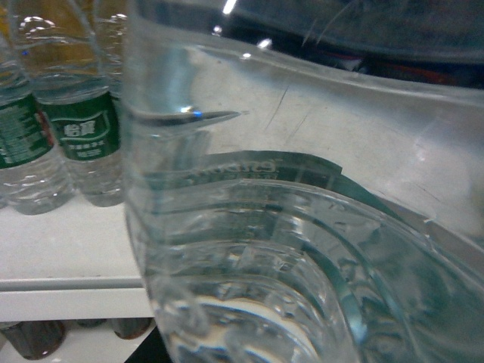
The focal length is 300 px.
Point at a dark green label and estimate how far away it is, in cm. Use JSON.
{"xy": [24, 140], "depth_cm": 26.2}
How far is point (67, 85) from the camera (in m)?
0.243
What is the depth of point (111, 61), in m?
0.241
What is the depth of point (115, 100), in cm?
26.1
